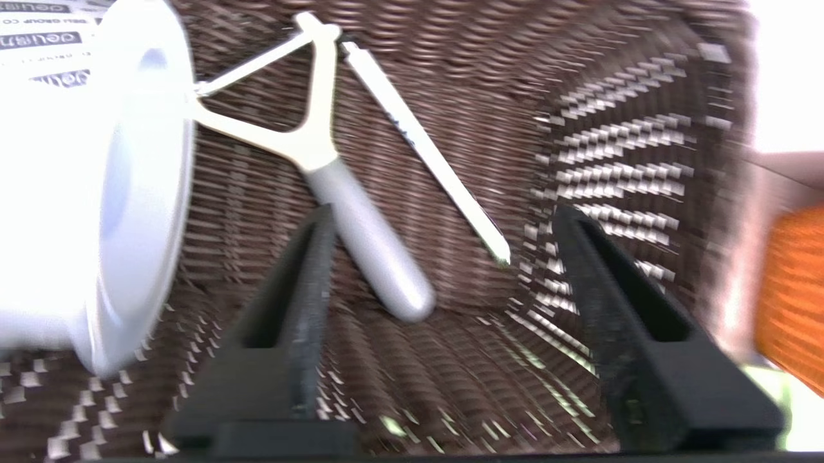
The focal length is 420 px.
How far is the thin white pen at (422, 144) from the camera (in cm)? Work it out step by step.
Real span ≈ 15.3 cm
Endpoints: (347, 41), (509, 263)
Span in pixels = √((509 - 347)² + (263 - 41)²) = 275 px
Depth = focal length × real span / span in pixels = 420 × 15.3 / 275 = 23.4 cm
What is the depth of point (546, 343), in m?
0.216
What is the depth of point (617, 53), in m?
0.203
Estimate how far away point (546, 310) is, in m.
0.236
